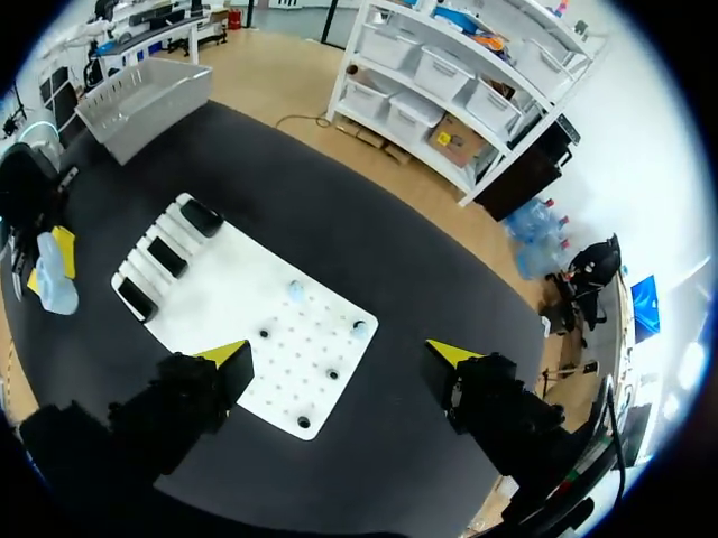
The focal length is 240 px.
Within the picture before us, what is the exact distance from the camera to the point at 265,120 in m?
1.381

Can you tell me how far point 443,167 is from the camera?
141.1cm

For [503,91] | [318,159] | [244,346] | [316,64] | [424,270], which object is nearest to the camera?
[244,346]

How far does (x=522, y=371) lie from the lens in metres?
0.295

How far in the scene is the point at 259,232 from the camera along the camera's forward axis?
0.882 feet

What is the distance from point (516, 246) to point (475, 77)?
133.0 cm

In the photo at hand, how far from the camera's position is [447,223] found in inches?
55.84

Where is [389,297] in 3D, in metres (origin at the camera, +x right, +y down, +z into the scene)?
(0.054, 0.043, 0.280)

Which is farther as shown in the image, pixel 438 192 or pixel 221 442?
pixel 438 192

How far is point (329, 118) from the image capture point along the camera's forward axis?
4.925 ft

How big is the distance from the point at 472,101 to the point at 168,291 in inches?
58.47

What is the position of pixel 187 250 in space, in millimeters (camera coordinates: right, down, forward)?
(-179, -13, 229)

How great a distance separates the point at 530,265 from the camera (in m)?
1.349

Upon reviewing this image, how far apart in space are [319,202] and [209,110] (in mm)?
307

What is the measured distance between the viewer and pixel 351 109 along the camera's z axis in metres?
1.395

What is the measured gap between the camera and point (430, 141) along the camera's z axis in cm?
141.8

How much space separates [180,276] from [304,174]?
214 millimetres

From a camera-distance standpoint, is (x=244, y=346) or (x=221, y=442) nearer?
(x=244, y=346)

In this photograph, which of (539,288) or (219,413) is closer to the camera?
(219,413)

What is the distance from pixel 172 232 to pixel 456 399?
30.8cm

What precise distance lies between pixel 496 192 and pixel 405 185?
0.709m

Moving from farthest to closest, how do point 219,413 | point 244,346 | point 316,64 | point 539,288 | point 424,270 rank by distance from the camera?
point 316,64 > point 539,288 > point 424,270 > point 244,346 > point 219,413

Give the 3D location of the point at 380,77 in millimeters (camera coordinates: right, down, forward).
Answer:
(240, -1231, 1225)
